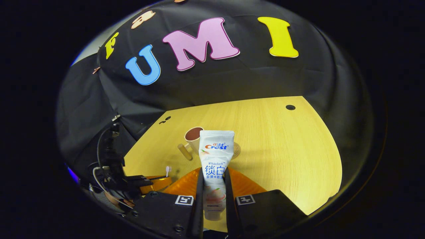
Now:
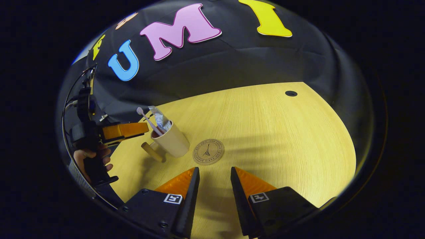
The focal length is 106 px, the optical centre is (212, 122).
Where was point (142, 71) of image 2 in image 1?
[162, 78]
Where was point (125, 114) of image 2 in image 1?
[139, 116]
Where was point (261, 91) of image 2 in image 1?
[267, 104]
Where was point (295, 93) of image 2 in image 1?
[294, 107]
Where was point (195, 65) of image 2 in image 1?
[213, 79]
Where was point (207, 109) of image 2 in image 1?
[222, 117]
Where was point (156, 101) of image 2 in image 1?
[171, 106]
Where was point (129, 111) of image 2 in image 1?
[143, 113]
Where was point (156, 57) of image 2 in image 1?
[179, 67]
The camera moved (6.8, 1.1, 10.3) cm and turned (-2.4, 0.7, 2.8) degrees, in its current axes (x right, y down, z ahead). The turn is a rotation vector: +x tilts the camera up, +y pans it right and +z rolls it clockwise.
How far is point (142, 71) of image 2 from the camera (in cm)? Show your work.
In image 1: (162, 78)
Lens distortion: too large to triangulate
Depth ≈ 46.6 cm
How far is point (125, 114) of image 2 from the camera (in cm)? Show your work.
In image 1: (139, 116)
Lens distortion: too large to triangulate
Depth ≈ 76.8 cm
